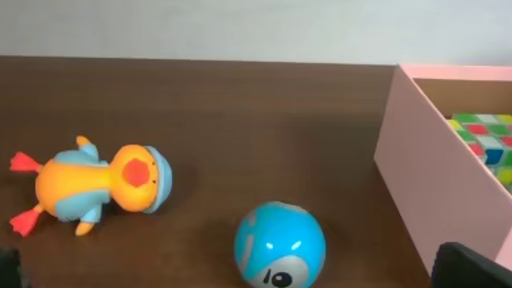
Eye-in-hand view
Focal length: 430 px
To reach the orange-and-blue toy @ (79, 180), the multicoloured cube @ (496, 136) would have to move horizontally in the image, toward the left.
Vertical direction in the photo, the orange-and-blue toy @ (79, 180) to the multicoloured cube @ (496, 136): up.
